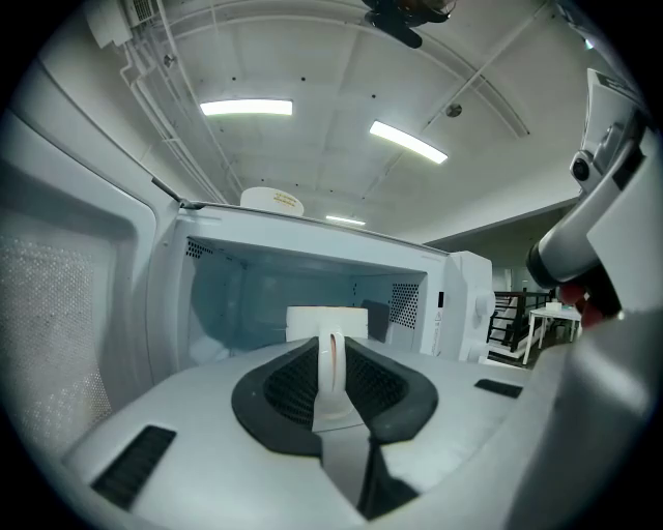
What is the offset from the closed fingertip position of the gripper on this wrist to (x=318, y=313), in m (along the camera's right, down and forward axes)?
(-0.017, -0.015, 0.005)

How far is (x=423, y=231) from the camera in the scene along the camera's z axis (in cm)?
352.6

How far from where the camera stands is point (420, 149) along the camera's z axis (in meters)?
1.670

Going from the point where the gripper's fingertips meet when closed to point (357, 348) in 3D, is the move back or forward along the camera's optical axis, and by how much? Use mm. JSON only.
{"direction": "back", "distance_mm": 23}

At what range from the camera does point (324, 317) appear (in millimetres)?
114

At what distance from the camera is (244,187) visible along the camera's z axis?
4400mm

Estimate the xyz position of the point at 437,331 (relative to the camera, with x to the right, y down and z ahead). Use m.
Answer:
(0.150, 0.098, 0.185)

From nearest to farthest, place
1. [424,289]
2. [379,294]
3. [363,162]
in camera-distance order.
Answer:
[424,289] → [379,294] → [363,162]

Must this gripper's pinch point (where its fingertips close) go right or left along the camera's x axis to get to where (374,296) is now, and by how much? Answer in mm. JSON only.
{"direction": "right", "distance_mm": 82}

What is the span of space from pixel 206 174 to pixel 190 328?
432.2 centimetres

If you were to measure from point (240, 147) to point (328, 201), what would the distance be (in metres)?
3.098

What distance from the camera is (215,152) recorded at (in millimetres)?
2686

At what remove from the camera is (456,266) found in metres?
0.185

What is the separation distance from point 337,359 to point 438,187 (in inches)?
167.16

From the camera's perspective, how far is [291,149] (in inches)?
120.00

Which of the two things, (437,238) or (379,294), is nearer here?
(379,294)

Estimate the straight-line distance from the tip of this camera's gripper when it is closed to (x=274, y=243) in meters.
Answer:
0.096

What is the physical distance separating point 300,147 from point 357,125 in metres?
1.344

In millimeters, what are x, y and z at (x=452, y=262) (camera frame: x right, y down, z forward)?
(174, 0, 191)

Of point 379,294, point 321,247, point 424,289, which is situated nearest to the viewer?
point 321,247

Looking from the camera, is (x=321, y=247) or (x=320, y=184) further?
(x=320, y=184)

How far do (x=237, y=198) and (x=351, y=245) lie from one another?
5.837 metres

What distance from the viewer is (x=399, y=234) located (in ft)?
14.427

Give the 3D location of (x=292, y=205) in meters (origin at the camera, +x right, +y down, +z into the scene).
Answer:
(-0.051, -0.077, 0.202)

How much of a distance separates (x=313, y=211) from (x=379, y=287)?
220.76 inches

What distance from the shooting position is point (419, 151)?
5.612 ft

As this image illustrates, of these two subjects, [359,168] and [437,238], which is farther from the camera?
[359,168]
